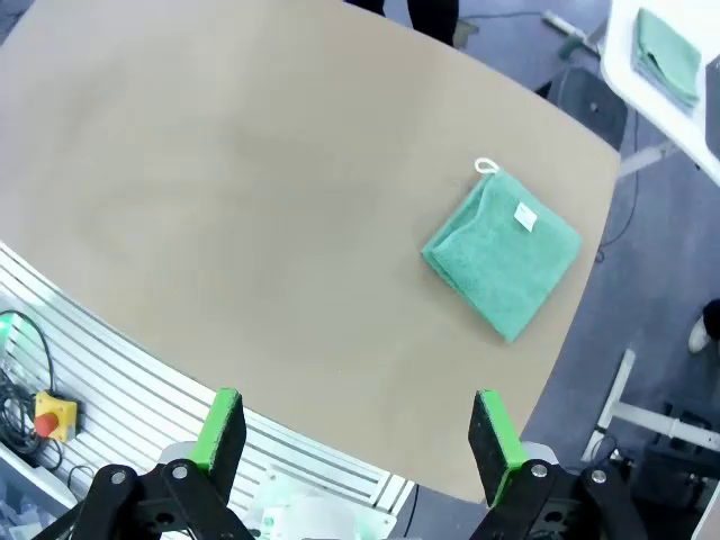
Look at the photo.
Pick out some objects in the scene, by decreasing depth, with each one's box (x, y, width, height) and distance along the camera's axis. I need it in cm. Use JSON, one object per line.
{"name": "black chair", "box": [536, 68, 92, 82], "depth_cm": 107.3}
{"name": "folded green towel", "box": [632, 8, 69, 101], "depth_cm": 54.8}
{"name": "yellow emergency stop button", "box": [35, 392, 43, 50], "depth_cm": 53.3}
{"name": "folded green towel", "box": [422, 170, 158, 172], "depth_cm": 50.2}

